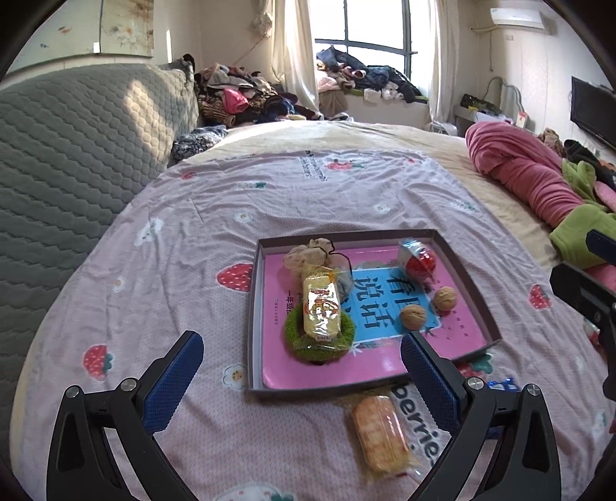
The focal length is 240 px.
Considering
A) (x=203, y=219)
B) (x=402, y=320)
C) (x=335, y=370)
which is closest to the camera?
(x=335, y=370)

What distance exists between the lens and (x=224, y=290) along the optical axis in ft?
1.06

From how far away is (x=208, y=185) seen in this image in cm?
56.5

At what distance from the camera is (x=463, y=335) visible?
0.25 metres

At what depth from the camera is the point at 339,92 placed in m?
2.04

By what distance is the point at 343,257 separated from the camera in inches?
12.66

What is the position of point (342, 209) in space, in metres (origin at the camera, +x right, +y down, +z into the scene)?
(0.074, -0.107, 0.455)

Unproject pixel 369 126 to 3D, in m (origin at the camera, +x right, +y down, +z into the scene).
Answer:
(0.393, -0.824, 1.218)

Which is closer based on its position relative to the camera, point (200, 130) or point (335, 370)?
point (335, 370)

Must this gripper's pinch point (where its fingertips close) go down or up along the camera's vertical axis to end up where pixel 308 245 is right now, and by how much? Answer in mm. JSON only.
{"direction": "up", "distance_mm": 63}

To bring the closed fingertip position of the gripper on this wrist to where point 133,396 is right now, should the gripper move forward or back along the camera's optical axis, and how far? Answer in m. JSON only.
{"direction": "back", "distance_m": 0.075}

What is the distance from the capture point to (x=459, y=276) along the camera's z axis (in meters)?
0.31

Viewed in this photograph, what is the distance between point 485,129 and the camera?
598 millimetres

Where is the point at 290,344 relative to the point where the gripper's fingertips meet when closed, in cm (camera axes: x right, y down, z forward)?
(-1.4, 5.2, 11.8)

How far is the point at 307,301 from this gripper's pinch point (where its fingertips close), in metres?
0.12

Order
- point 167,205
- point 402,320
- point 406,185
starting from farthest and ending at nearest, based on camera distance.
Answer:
point 406,185 > point 167,205 > point 402,320

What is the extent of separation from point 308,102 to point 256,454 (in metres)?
2.43

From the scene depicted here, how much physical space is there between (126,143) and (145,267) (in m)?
0.61

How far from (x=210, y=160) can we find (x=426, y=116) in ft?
8.94

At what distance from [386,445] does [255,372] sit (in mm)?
148

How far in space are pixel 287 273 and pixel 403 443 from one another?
264mm

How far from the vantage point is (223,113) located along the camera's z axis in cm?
127.4

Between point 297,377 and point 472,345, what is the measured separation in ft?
0.73

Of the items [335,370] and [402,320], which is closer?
[335,370]

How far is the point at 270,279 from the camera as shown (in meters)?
0.34

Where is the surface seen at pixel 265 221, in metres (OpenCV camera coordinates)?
(-0.071, -0.078, 0.432)
